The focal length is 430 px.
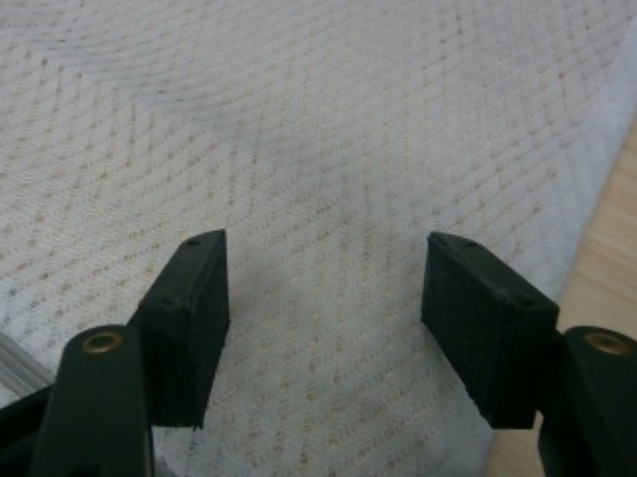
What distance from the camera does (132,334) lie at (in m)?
0.067

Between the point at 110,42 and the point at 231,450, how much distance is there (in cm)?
14.1

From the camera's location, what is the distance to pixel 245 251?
0.120 metres

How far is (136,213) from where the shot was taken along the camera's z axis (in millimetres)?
123

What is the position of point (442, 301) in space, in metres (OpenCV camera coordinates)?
(0.025, 0.013, 0.089)

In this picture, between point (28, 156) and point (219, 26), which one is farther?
point (219, 26)

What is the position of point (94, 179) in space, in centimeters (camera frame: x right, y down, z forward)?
(-6.8, -1.8, 12.6)

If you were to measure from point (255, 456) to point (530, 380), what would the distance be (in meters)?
0.063

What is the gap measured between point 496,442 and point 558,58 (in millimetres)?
128

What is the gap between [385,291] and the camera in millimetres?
117

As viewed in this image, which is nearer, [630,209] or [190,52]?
[630,209]

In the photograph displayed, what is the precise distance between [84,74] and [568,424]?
162 millimetres

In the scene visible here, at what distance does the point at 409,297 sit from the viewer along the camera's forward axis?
0.113 m

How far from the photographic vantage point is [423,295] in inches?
3.99

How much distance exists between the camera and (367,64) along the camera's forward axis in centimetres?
15.0

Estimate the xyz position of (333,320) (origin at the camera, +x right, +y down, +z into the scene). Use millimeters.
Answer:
(4, 22, 113)

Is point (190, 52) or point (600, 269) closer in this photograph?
point (600, 269)

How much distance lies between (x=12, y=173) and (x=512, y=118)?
0.157m

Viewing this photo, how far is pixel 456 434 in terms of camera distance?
0.343 feet

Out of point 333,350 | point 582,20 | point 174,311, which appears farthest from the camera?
point 582,20

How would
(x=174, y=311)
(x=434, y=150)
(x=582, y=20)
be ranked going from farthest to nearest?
1. (x=582, y=20)
2. (x=434, y=150)
3. (x=174, y=311)

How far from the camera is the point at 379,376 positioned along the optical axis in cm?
10.8

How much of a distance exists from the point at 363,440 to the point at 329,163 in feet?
0.254
